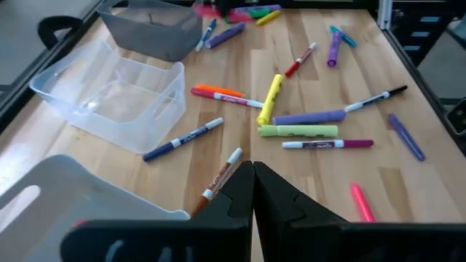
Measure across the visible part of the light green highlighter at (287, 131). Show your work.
Actual size ~ 12.1 cm
Opposite edges: (258, 131), (338, 131)
Size in the image = 338 - 258 = 80 px
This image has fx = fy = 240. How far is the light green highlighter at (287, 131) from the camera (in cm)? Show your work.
Depth = focal length * actual size / size in the image = 240 * 12.1 / 80 = 36.3 cm
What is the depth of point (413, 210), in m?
0.296
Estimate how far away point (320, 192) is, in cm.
31.3
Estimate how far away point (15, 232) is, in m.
0.246
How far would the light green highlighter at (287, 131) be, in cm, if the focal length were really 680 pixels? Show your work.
Depth = focal length * actual size / size in the image = 680 * 12.1 / 80 = 102.8 cm
